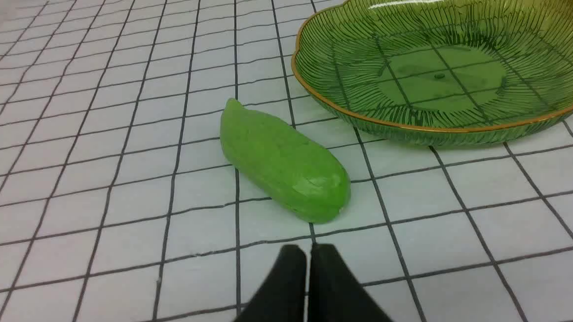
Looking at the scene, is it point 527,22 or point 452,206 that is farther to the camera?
point 527,22

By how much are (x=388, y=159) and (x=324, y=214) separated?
0.078 metres

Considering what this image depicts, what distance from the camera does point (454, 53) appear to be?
16.35 inches

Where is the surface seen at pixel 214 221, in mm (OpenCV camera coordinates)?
(-49, 41, 305)

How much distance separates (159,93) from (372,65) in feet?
0.683

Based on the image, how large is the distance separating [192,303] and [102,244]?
0.283ft

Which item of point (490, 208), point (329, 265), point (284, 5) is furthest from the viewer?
point (284, 5)

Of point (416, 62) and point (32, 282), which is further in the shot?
point (416, 62)

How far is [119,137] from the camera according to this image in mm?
395

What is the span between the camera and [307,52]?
0.410m

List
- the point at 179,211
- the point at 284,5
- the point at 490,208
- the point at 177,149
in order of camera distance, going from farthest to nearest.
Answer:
the point at 284,5, the point at 177,149, the point at 179,211, the point at 490,208

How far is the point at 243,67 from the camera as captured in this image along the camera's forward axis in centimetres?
45.8

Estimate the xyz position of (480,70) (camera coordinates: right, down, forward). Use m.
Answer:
(0.169, -0.079, 0.388)

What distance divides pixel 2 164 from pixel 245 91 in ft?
0.715

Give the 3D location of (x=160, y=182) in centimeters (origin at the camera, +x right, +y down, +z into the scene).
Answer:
(-9.6, 1.7, 34.3)

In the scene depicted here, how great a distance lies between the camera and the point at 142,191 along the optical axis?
33.9cm

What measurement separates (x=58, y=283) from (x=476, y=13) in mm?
424

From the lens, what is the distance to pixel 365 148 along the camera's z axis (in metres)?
0.337

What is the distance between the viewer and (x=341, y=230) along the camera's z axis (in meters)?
0.283

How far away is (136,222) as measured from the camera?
31.6cm

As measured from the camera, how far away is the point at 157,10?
0.601m

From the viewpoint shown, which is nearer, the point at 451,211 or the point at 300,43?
the point at 451,211

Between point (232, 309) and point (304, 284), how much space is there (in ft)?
0.562
